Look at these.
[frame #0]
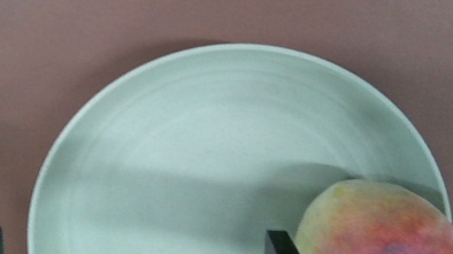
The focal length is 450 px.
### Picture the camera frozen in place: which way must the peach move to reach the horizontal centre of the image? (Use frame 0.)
left

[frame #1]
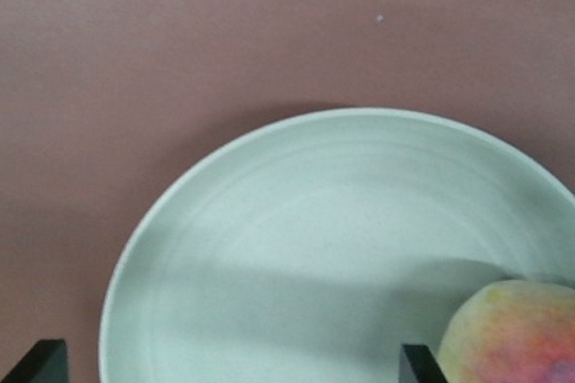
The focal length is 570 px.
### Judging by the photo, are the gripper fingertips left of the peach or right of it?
left

